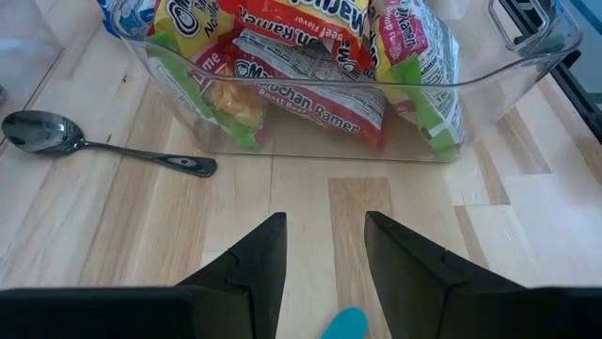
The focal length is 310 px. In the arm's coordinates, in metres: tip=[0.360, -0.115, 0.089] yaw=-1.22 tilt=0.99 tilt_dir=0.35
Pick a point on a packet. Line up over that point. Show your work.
Packet: at (345, 108)
Spot straight below the gripper: (321, 297)
Gap right in the image ≈ 0.020 m
Gap up in the image ≈ 0.119 m
Image right, in the arm's axes = (cos(yaw), sin(yaw)) = (cos(-1.22), sin(-1.22)) = (0.344, -0.939)
Image up, in the arm's axes = (-sin(yaw), cos(yaw)) = (0.939, 0.344)
Move = gap right × image right + gap up × image up = 0.020 × (0.344, -0.939) + 0.119 × (0.939, 0.344) = (0.119, 0.022) m
New position = tip + move = (0.360, -0.115) + (0.119, 0.022) = (0.479, -0.093) m
Length of the move = √(0.119² + 0.022²) = 0.121 m
Lined up before the move (within 0.02 m)? 0.121 ≥ 0.02, so no
